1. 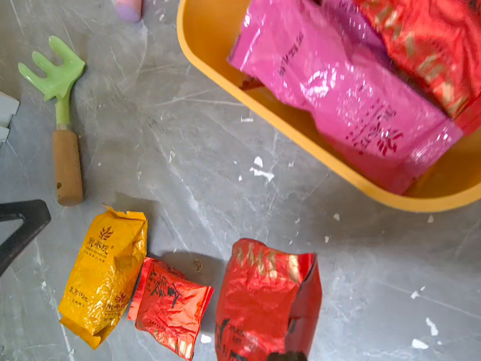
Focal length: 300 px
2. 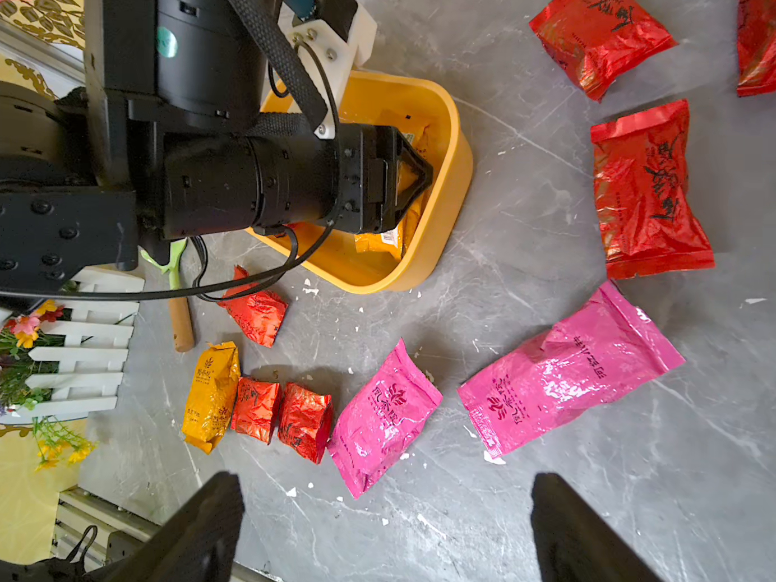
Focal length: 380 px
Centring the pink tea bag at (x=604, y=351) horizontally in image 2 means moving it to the left.
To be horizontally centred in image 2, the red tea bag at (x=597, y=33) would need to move left.
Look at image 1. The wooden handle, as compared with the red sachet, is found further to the left in the image.
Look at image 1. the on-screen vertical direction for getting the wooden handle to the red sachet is up
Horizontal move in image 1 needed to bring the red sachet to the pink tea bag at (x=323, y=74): left.
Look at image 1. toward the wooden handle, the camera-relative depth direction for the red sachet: farther
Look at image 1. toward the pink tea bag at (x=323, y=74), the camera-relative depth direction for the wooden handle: closer
